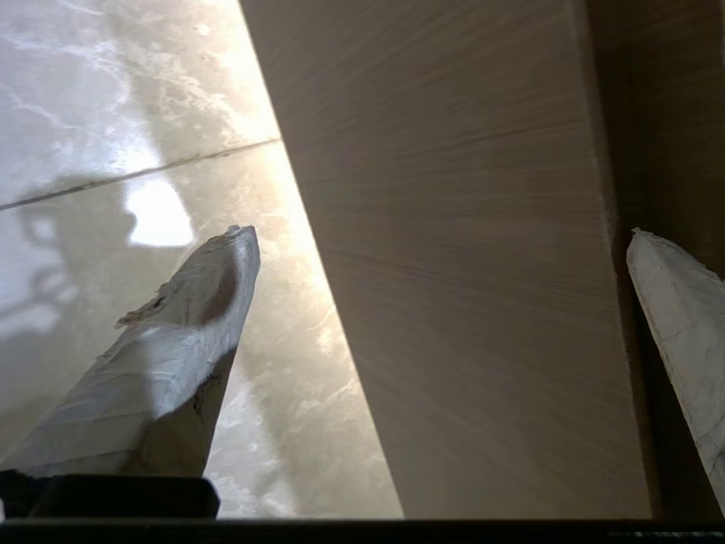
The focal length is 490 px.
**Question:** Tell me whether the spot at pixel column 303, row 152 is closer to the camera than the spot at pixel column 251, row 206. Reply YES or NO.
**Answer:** YES

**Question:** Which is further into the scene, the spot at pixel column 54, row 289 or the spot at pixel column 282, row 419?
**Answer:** The spot at pixel column 282, row 419

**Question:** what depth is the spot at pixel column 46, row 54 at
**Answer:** 46.8 cm

